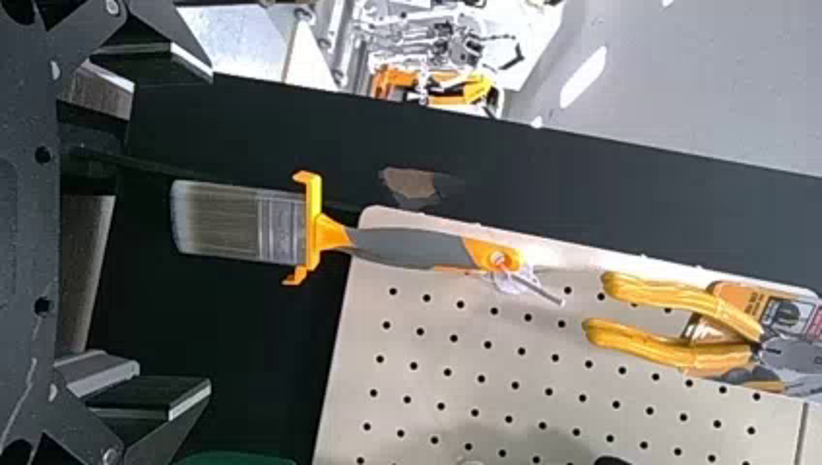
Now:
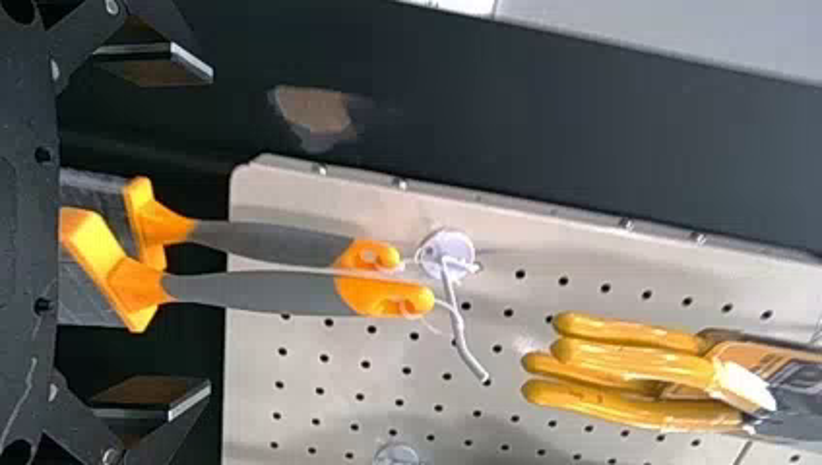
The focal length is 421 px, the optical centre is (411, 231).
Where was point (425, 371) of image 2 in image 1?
[496, 379]
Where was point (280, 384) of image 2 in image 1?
[373, 394]
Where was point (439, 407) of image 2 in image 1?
[509, 419]
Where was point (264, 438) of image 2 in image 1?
[352, 453]
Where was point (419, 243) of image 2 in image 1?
hidden
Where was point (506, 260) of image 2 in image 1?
[556, 278]
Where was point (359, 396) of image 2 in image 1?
[440, 406]
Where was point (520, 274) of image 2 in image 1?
[567, 291]
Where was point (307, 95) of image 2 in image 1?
[407, 172]
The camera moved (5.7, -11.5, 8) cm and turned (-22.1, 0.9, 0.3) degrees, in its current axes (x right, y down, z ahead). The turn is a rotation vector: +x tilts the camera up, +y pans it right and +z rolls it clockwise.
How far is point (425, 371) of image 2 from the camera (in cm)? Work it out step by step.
Match in image 1: (496, 379)
Lens distortion: small
Corrected for the turn = (496, 379) rotated by (22.1, -0.9, -0.3) degrees = (485, 210)
Parallax in y = 210 - 371 = -161 px
Pixels from centre = 210 - 231 = -21 px
Depth = (focal length * move down - pixels from centre * move ahead) / parallax = (421 * (-11.5) - (-21) * 8) / (-161) = (-4841.5 - (-168)) / (-161) = -4673.5 / (-161) = 29.0 cm
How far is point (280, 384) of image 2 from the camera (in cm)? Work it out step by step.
Match in image 1: (373, 394)
Lens distortion: small
Corrected for the turn = (373, 394) rotated by (22.1, -0.9, -0.3) degrees = (369, 224)
Parallax in y = 224 - 384 = -160 px
Pixels from centre = 224 - 231 = -7 px
Depth = (focal length * move down - pixels from centre * move ahead) / parallax = (421 * (-11.5) - (-7) * 8) / (-160) = (-4841.5 - (-56)) / (-160) = -4785.5 / (-160) = 29.9 cm
